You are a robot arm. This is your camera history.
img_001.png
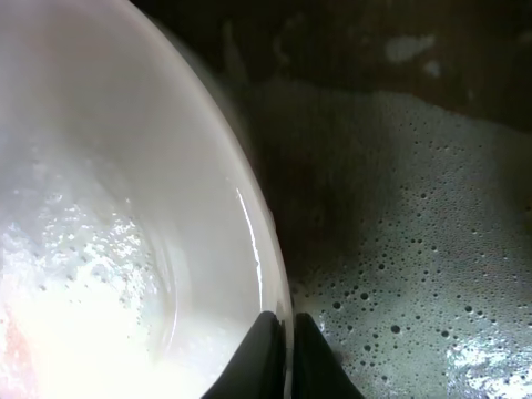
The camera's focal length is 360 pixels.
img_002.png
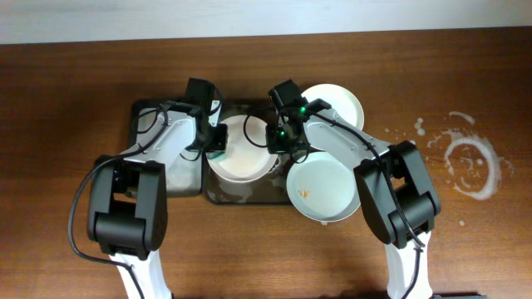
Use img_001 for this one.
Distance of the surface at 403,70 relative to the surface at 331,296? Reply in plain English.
As the crow flies, the surface at 331,296 to the surface at 403,70 is 64 mm.
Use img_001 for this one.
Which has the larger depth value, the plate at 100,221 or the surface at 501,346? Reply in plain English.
Of the pair the plate at 100,221 and the surface at 501,346, the one farther out is the plate at 100,221.
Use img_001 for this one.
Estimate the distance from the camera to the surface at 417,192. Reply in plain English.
Seen from the camera, the surface at 417,192 lies at a depth of 90 mm.
